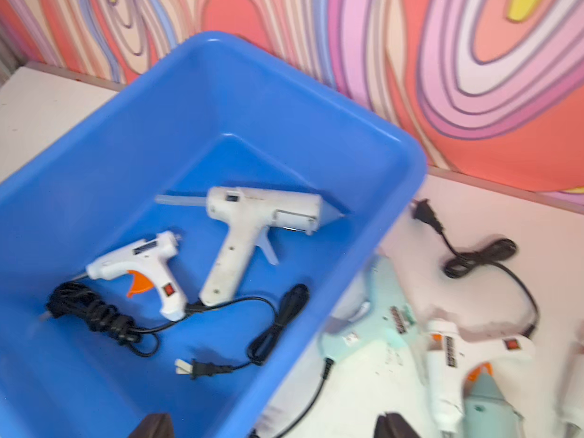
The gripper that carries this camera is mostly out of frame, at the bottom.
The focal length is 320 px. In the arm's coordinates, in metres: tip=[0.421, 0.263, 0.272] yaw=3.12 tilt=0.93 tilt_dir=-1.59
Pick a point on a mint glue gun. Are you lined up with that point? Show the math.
Mint glue gun: pixel (493, 437)
Spot straight below the gripper: (280, 426)
Offset right in the picture ~ 0.195 m
Offset up in the picture ~ -0.006 m
Picture right, in the arm's axes = (cos(yaw), sin(yaw)) = (cos(3.12), sin(3.12)) = (-1.000, 0.022)
Picture up, in the arm's axes = (-sin(yaw), cos(yaw)) = (-0.022, -1.000)
Move = offset right * picture right + offset up * picture up = 0.195 * (-1.000, 0.022) + (-0.006) * (-0.022, -1.000) = (-0.195, 0.010) m
Goal = tip + move = (0.421, 0.263) + (-0.195, 0.010) = (0.226, 0.273) m
Distance to move = sqrt((-0.195)**2 + 0.010**2) = 0.195 m
Lined up (within 0.02 m)? 0.195 >= 0.02, so no
